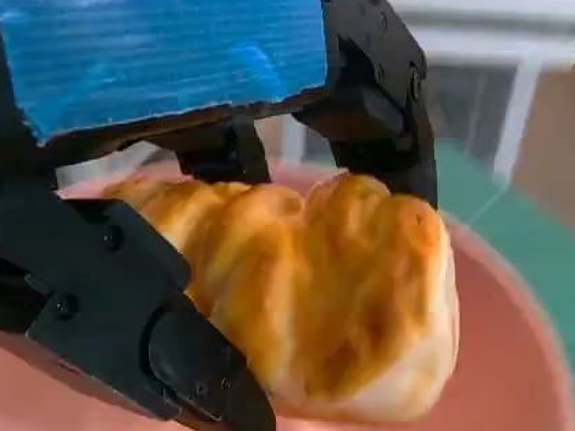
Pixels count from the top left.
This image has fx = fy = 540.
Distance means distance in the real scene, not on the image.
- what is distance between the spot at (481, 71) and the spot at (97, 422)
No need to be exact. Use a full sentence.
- The spot at (481, 71) and the spot at (97, 422) sit about 119 centimetres from each other.
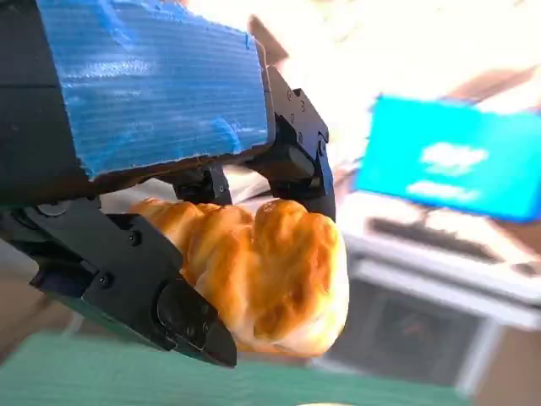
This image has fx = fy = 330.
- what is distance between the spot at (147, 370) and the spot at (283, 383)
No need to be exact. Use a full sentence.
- The spot at (147, 370) and the spot at (283, 383) sit about 17 centimetres from each other.
